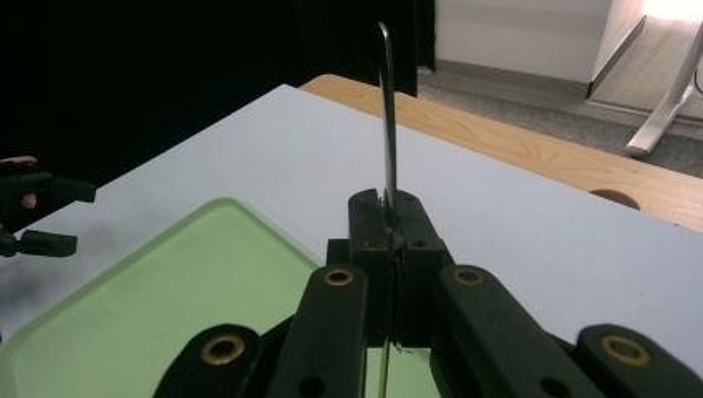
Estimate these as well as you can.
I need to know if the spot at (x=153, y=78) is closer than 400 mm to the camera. Nope.
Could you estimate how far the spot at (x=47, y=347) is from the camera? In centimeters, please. The camera is 34.1 cm from the spot at (x=47, y=347).
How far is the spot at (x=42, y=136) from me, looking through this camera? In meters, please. Roughly 0.820 m.
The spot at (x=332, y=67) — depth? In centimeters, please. Roughly 146.5 cm.
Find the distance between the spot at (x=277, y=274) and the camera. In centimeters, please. Looks like 35.2 cm.
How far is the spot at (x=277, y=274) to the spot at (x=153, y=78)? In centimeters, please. It's about 84.8 cm.
